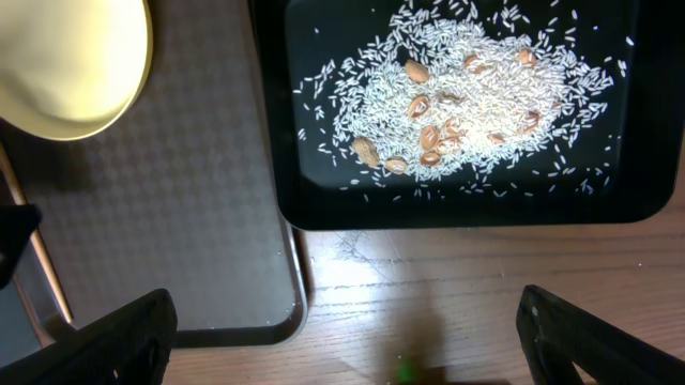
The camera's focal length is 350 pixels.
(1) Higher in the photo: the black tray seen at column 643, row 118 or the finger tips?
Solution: the black tray seen at column 643, row 118
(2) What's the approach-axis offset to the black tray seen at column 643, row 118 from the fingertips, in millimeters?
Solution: 173
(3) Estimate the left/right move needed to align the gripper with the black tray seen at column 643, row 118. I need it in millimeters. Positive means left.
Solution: -215
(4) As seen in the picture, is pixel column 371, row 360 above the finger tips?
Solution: no
